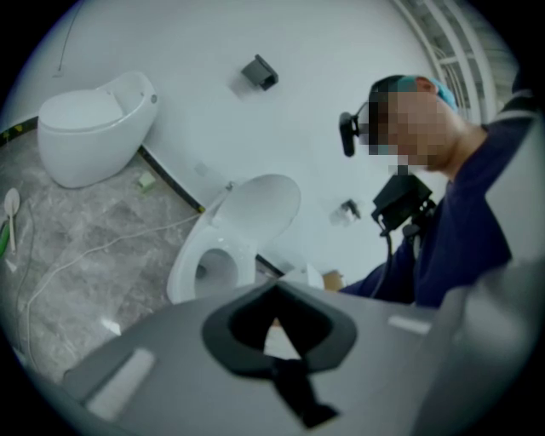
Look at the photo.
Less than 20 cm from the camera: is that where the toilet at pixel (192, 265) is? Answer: No.
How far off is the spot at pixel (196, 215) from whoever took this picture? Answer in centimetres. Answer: 99.6 cm.
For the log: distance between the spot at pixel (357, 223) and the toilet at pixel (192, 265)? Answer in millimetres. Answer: 1251 mm.
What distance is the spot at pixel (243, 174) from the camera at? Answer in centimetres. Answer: 85.4 cm.
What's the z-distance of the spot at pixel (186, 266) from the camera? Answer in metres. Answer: 0.447 m.
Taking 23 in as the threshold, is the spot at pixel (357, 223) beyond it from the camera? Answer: Yes.
